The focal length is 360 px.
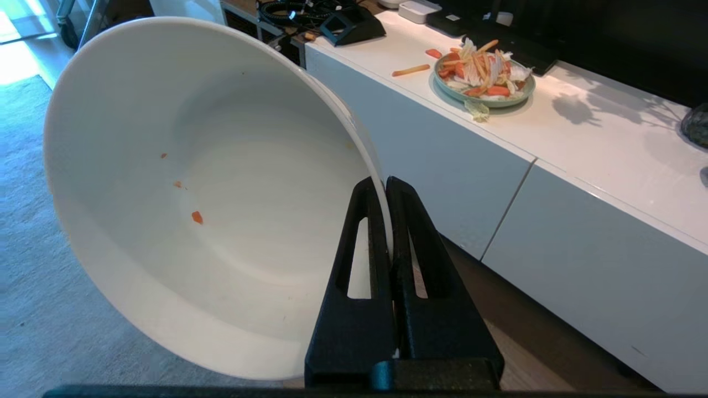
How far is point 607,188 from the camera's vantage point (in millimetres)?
538

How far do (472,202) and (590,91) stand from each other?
335 millimetres

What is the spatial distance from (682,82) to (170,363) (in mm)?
1181

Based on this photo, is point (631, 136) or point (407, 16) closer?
point (631, 136)

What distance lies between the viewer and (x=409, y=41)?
0.848 metres

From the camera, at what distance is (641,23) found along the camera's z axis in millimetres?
693

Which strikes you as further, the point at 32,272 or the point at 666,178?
the point at 32,272

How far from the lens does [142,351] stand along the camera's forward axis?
751mm

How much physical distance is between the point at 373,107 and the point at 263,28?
39.9cm

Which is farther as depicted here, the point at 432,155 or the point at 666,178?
the point at 432,155

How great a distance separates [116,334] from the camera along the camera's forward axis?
2.535ft

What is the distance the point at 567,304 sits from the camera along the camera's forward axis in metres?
0.679

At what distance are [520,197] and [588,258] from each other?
147 millimetres

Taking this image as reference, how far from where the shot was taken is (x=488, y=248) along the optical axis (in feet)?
2.482

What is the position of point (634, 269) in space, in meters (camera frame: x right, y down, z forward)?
(0.433, 0.106, 0.545)

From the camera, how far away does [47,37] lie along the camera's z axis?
1.715 m

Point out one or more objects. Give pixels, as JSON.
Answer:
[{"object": "white bowl", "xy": [211, 187]}]

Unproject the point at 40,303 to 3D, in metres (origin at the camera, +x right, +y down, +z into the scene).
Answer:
(-0.726, 0.236, 0.814)
